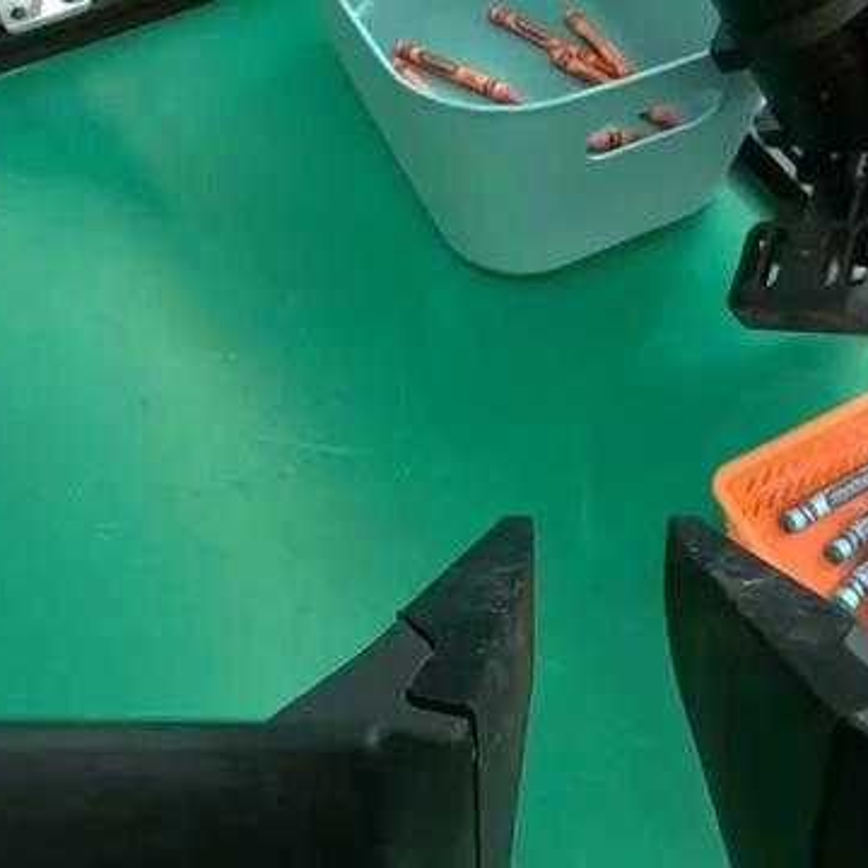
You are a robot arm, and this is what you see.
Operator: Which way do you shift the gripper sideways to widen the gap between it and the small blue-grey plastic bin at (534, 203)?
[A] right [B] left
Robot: [A]
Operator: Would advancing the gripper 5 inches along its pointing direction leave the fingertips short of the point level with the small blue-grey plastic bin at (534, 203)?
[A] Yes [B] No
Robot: [A]
